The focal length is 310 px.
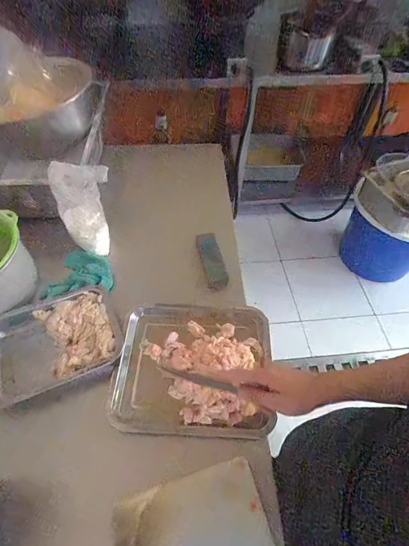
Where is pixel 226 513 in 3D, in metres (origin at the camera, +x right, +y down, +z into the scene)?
(0.034, 0.379, 0.492)

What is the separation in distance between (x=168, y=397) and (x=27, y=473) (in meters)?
0.25

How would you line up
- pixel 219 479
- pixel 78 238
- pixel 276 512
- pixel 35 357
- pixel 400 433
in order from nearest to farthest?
1. pixel 400 433
2. pixel 276 512
3. pixel 219 479
4. pixel 35 357
5. pixel 78 238

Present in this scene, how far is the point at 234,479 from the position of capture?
0.51 m

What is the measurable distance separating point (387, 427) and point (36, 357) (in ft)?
2.02

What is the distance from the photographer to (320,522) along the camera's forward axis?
0.40 metres

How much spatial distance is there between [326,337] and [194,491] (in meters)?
1.17

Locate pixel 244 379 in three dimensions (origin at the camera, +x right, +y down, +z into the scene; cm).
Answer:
(6.2, 16.5, 48.1)

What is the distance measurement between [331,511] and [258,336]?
1.007 feet

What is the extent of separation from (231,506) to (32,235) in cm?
69.0

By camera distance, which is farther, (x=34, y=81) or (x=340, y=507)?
(x=34, y=81)

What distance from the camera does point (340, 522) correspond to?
0.39 metres

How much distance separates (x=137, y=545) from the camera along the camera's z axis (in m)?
0.47

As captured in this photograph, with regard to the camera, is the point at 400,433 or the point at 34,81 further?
the point at 34,81

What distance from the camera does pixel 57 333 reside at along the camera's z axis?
0.63m

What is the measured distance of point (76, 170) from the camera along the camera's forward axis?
2.234 feet

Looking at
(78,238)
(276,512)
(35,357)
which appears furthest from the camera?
(78,238)

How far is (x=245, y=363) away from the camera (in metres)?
0.57

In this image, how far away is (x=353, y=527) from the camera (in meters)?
0.38

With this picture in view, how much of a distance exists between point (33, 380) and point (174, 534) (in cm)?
36.3

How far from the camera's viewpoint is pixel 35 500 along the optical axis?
0.49 metres

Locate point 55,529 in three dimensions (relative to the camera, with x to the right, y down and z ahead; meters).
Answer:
(-0.231, 0.398, 0.483)

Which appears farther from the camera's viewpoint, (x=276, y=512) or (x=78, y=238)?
(x=78, y=238)
